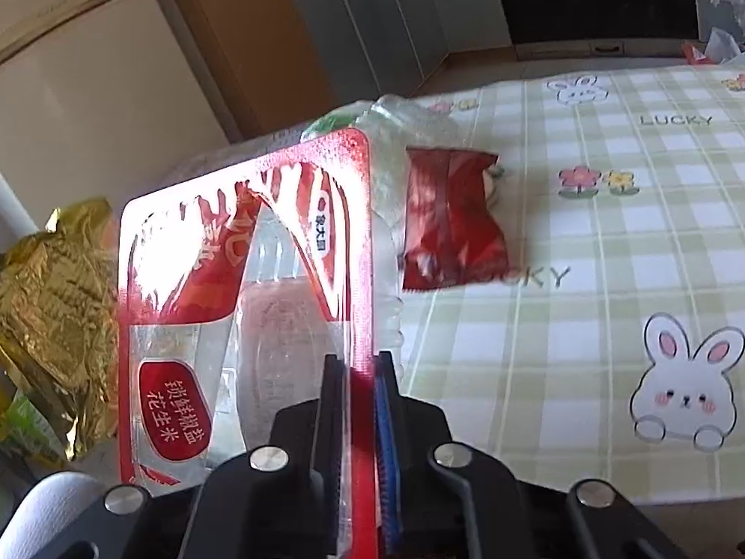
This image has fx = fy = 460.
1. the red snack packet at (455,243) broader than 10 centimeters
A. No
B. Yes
A.
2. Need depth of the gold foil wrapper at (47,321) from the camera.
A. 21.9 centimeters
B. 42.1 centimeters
A.
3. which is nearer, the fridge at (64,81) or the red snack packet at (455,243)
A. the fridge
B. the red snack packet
B.
